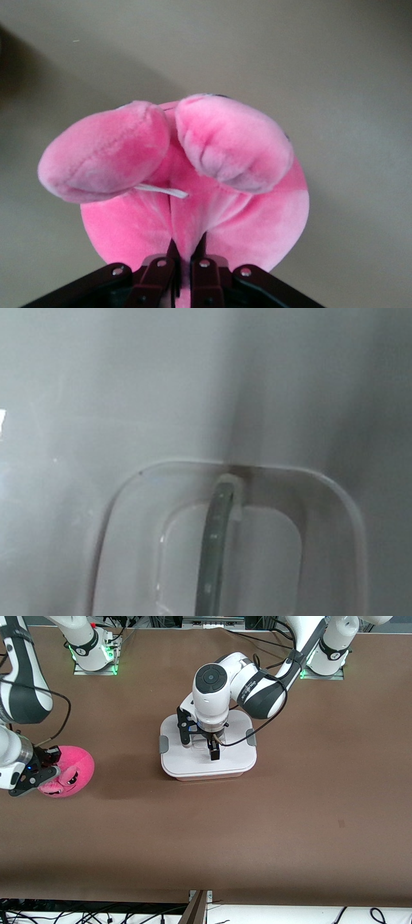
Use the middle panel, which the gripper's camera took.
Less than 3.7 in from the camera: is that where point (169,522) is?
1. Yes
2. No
2. No
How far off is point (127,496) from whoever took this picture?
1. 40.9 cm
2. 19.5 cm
2. 19.5 cm
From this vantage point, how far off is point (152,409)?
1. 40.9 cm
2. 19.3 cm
2. 19.3 cm
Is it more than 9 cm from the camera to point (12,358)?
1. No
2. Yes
2. Yes
